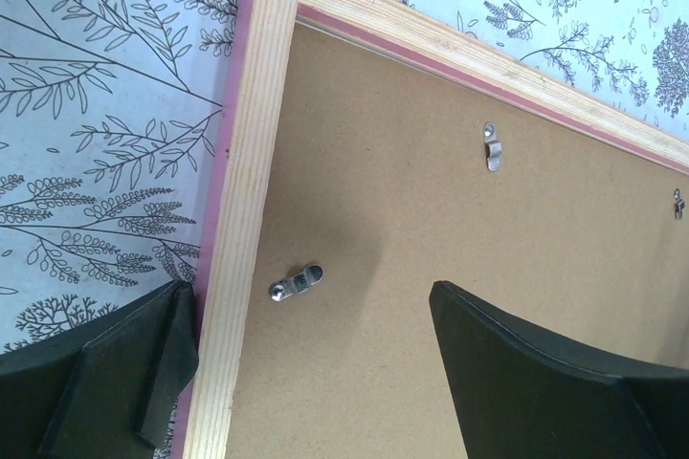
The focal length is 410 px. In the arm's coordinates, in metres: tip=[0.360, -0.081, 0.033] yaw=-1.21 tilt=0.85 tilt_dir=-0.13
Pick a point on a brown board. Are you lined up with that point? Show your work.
Brown board: at (551, 233)
Spot straight below the gripper: (284, 270)
Gap right in the image ≈ 0.169 m
Gap up in the image ≈ 0.006 m
Image right, in the arm's axes = (cos(yaw), sin(yaw)) = (cos(-1.21), sin(-1.21)) = (0.353, -0.936)
Image up, in the arm's axes = (-sin(yaw), cos(yaw)) = (0.936, 0.353)
Move = gap right × image right + gap up × image up = 0.169 × (0.353, -0.936) + 0.006 × (0.936, 0.353) = (0.065, -0.156) m
New position = tip + move = (0.360, -0.081) + (0.065, -0.156) = (0.425, -0.237) m
Distance to move = √(0.065² + (-0.156)²) = 0.169 m
Lined up (within 0.02 m)? 0.169 ≥ 0.02, so no
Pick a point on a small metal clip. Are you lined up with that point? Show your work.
Small metal clip: at (295, 284)
Spot straight below the gripper: (284, 270)
Gap right in the image ≈ 0.004 m
Gap up in the image ≈ -0.006 m
Image right, in the arm's axes = (cos(yaw), sin(yaw)) = (cos(-1.21), sin(-1.21)) = (0.353, -0.936)
Image up, in the arm's axes = (-sin(yaw), cos(yaw)) = (0.936, 0.353)
Move = gap right × image right + gap up × image up = 0.004 × (0.353, -0.936) + (-0.006) × (0.936, 0.353) = (-0.004, -0.006) m
New position = tip + move = (0.360, -0.081) + (-0.004, -0.006) = (0.356, -0.087) m
Distance to move = √((-0.004)² + (-0.006)²) = 0.007 m
Lined up (within 0.02 m)? 0.007 < 0.02, so yes
